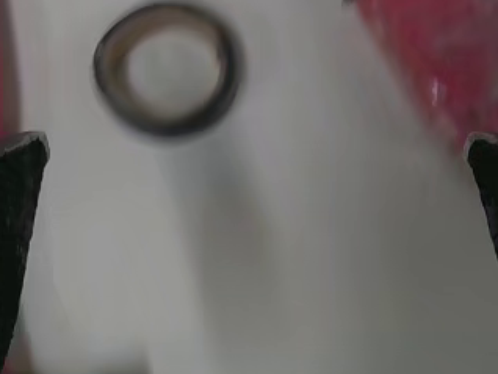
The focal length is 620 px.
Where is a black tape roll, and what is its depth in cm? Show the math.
Position in the image: (166, 13)
Edge pixels: (120, 19), (220, 119)
Span in the image = √((220 - 120)² + (119 - 19)²) = 141 px
Real span ≈ 4.5 cm
Depth = focal length · real span / span in the image = 620 · 4.5 / 141 = 19.8 cm
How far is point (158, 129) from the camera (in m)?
0.18
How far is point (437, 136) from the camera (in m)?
0.17
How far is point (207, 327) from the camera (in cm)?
16.1
